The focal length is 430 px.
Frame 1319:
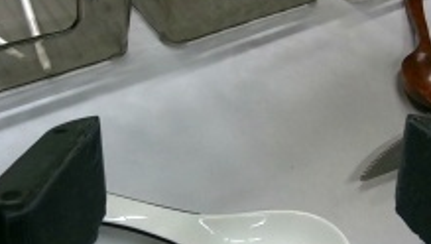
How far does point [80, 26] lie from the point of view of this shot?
22.3 centimeters
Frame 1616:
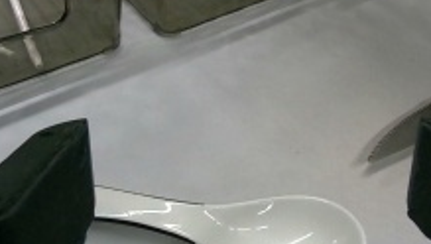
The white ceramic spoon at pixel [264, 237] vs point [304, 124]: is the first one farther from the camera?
no
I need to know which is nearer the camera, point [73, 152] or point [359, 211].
point [73, 152]
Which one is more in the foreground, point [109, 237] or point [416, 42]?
point [109, 237]
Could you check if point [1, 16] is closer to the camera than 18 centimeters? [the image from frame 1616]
no
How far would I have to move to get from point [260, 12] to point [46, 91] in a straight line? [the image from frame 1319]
15.9 centimeters
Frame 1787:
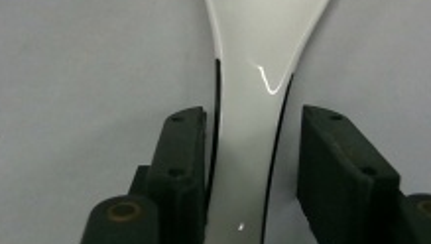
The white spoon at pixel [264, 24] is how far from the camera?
9.5 centimeters
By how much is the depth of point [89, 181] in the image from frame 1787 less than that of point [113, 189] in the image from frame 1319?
9.1 centimeters
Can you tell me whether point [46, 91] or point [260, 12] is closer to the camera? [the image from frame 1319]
point [46, 91]
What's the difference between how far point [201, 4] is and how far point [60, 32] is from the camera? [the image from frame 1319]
4.3 centimeters
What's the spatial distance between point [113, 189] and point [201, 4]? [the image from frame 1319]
12.6 centimeters
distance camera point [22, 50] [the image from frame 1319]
21.0 centimeters
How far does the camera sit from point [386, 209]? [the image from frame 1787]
7.2 centimeters
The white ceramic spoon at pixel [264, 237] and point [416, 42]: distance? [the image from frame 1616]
20.7 centimeters
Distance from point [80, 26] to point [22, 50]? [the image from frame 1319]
3.1 centimeters
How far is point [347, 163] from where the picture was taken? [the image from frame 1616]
22.6 centimeters
